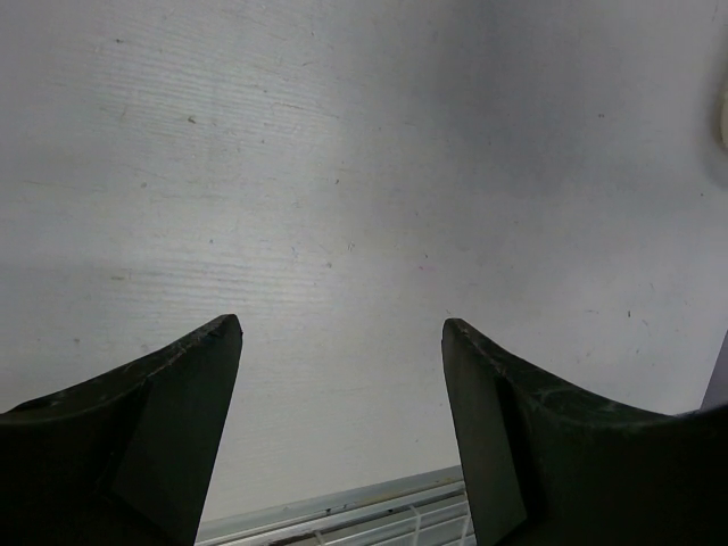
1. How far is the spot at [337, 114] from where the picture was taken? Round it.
Looks like 11 in.
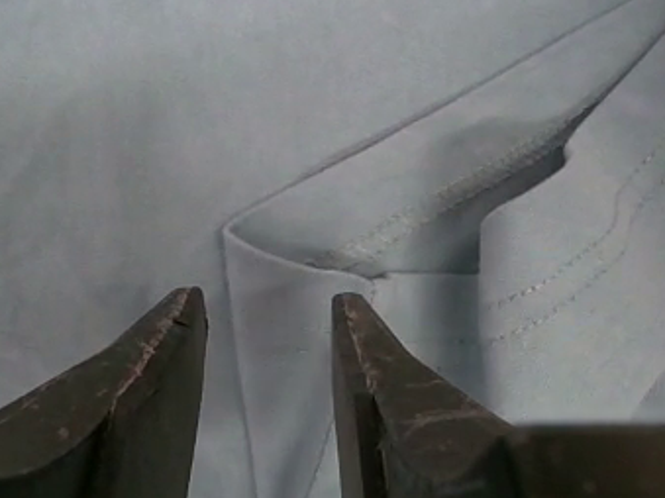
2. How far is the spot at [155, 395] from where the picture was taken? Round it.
Looks like 4 in.
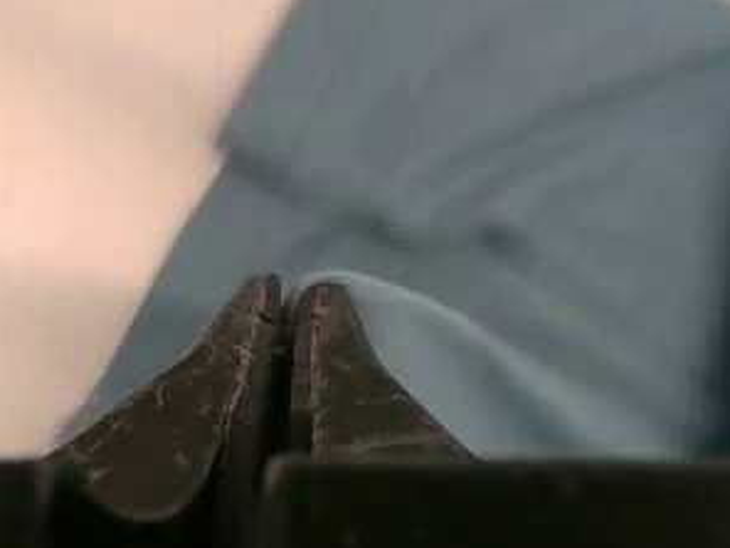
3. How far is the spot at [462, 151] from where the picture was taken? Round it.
Looks like 12 in.
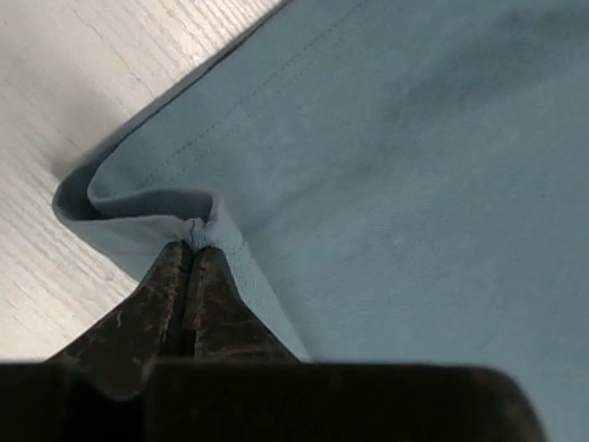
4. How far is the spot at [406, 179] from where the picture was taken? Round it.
Looks like 10 in.
